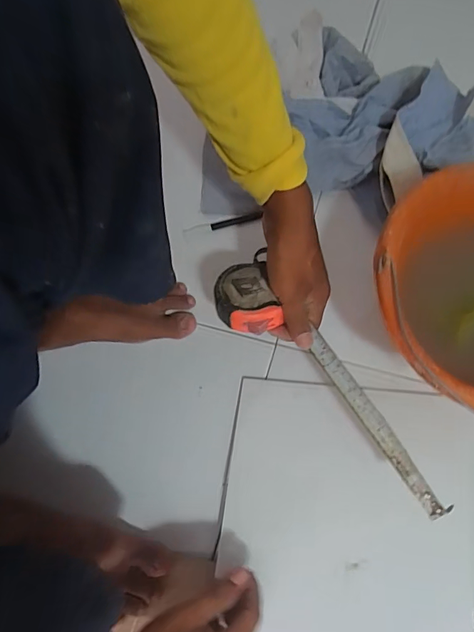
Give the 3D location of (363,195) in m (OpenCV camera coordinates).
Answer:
(0.198, -0.170, 0.598)

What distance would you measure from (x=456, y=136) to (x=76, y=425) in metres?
0.610

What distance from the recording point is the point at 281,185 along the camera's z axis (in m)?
0.365

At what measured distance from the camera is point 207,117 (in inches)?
14.11

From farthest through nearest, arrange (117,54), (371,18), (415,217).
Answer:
1. (371,18)
2. (415,217)
3. (117,54)

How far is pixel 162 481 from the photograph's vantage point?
0.522 metres

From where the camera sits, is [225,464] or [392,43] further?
[392,43]

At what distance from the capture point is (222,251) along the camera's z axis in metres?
0.615

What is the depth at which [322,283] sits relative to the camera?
420 mm

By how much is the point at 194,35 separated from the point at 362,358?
14.71 inches

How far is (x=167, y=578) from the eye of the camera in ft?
1.546

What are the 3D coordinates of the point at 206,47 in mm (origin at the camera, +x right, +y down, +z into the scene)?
(-11, -175, 312)

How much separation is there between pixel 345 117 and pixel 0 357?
0.534 m

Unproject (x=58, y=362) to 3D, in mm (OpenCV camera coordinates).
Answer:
(-210, 69, 570)

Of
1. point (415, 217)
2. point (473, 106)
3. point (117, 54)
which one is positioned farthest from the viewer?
point (473, 106)

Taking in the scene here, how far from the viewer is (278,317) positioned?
1.447 ft

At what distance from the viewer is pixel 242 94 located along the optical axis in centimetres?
32.8

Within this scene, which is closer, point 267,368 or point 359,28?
point 267,368

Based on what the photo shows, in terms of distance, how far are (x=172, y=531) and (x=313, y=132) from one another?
56.4cm

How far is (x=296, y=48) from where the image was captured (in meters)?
0.657

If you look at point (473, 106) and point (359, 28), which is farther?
point (359, 28)

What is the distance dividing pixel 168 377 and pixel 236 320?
165mm

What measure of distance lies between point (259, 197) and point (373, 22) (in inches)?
26.21
